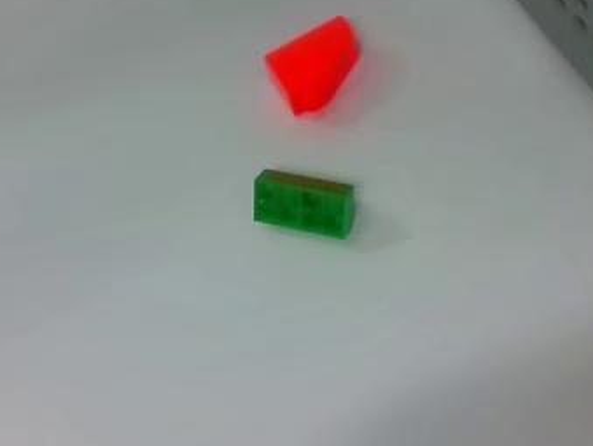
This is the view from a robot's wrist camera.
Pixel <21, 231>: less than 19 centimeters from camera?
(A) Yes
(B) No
B
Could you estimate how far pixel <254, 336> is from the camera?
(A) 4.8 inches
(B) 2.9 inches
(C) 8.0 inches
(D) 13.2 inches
D
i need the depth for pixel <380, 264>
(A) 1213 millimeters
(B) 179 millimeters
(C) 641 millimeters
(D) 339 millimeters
D
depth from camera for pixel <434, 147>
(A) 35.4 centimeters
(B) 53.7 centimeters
A
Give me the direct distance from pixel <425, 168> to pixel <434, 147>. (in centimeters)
0.8 centimeters
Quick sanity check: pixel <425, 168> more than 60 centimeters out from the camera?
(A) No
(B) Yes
A
